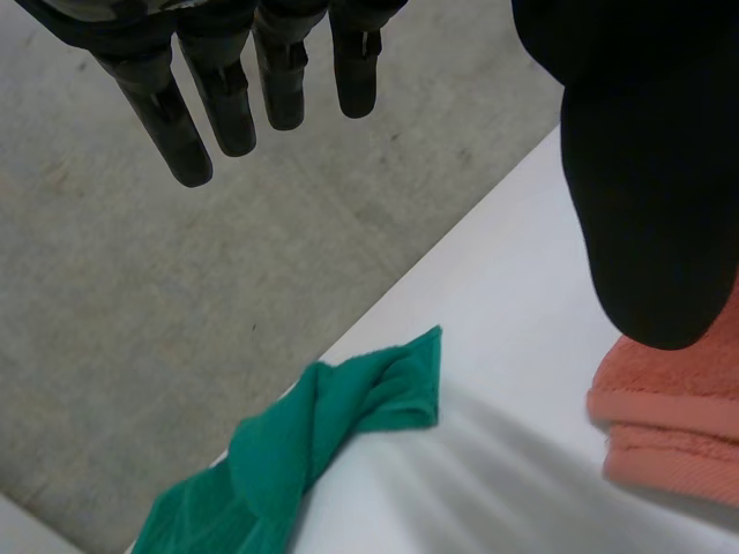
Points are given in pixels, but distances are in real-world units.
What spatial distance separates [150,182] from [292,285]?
9.15 inches

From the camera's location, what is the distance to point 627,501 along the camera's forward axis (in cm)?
20.7

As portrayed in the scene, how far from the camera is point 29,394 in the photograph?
1.864 feet

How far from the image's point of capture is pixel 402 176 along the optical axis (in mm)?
698

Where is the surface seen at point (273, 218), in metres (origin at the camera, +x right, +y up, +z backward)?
(-0.139, 0.088, -0.644)

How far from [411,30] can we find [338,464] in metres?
0.623

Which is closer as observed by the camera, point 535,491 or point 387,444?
point 535,491

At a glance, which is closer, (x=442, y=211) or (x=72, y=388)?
(x=72, y=388)

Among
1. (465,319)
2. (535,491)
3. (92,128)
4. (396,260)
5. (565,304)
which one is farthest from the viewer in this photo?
(396,260)

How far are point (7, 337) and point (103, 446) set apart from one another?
182 millimetres

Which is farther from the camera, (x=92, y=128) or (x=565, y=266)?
(x=92, y=128)

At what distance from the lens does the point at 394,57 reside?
68.1 cm

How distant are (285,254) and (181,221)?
5.74 inches

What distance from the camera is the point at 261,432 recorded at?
0.397 meters

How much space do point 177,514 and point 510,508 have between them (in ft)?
1.428

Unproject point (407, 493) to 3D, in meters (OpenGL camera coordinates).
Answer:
(0.025, -0.144, -0.306)

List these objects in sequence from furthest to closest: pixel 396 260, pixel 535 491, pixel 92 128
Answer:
pixel 396 260 > pixel 92 128 > pixel 535 491

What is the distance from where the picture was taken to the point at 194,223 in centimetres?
61.3

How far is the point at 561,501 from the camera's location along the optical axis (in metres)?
0.229

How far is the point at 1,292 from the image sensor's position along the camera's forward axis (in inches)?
21.73

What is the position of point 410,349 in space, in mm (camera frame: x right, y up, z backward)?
(36, -63, -417)

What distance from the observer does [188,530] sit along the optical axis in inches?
18.35

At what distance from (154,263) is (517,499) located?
0.532 m
